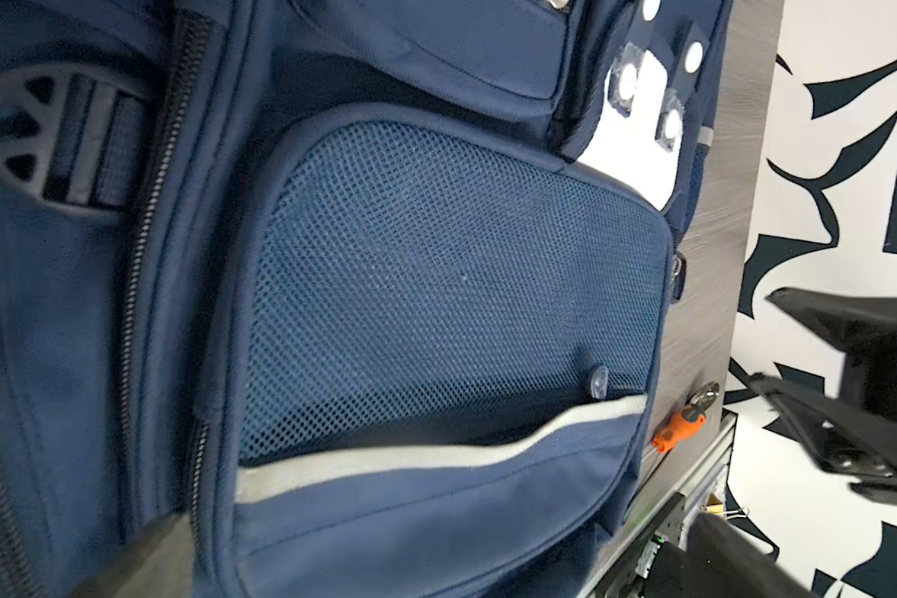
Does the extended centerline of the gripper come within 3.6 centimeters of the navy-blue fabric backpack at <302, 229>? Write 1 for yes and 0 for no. 0
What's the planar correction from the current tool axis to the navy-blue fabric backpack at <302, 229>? 3.0 centimeters to the left, then 3.5 centimeters up
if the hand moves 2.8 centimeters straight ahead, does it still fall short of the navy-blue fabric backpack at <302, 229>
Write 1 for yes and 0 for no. 1
